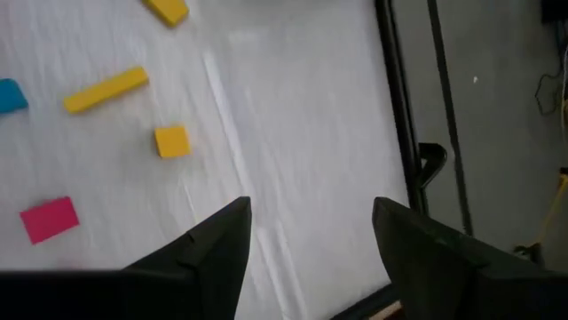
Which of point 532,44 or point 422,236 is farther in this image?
point 532,44

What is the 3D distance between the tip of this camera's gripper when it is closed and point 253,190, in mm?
254

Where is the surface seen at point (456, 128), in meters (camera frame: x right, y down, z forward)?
(1.043, -0.190, 1.729)

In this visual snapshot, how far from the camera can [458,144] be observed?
1.742 meters

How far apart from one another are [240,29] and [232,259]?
0.319 m

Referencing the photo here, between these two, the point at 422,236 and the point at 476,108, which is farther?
the point at 476,108

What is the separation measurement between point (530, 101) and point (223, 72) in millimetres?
2502

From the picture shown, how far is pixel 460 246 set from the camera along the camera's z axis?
67 mm

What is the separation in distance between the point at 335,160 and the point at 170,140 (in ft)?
0.720

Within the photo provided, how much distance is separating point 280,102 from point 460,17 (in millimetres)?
1867

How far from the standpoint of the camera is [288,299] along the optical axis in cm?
38.6

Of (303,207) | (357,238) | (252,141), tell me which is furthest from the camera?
(357,238)

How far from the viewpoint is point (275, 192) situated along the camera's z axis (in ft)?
1.212

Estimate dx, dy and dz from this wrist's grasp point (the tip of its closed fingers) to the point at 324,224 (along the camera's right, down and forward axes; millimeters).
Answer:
(47, 70, 293)

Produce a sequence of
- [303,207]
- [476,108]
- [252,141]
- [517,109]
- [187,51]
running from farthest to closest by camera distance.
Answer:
[517,109] → [476,108] → [303,207] → [252,141] → [187,51]

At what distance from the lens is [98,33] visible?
0.928 feet

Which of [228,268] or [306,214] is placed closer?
[228,268]

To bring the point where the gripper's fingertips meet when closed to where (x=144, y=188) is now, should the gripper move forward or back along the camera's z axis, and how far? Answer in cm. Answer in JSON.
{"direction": "forward", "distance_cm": 19.9}

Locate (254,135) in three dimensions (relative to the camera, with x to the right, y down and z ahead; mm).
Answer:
(-35, -30, 354)

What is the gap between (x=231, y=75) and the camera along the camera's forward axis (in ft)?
1.109

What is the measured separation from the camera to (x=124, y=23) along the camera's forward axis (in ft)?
0.955

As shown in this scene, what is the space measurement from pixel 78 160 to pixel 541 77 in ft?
9.164

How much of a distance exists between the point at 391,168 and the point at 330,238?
145 millimetres

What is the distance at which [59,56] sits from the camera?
0.891 feet

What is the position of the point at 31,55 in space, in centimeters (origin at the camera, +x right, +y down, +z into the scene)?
(-23.1, -9.6, 26.3)

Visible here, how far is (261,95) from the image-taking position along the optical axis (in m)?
0.354

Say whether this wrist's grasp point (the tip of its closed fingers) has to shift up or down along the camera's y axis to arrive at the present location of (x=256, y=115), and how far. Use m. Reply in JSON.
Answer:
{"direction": "up", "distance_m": 0.073}
